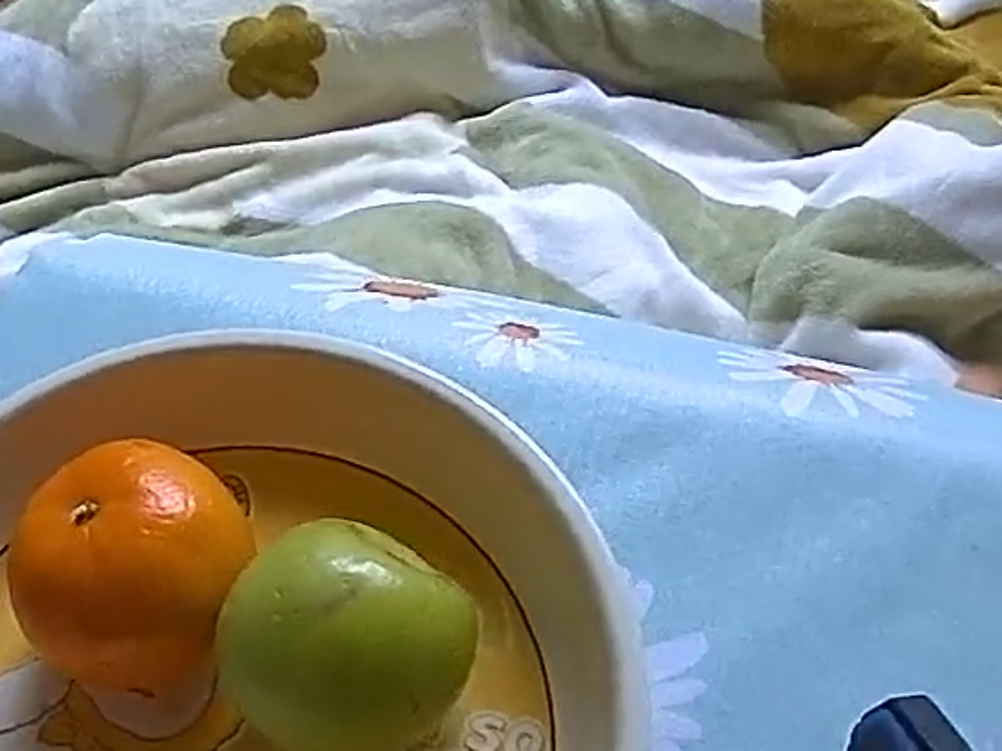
The true width of the green apple at (348, 642) is 1.9 in.
In this image, the depth of the green apple at (348, 642) is roughly 8.2 in.
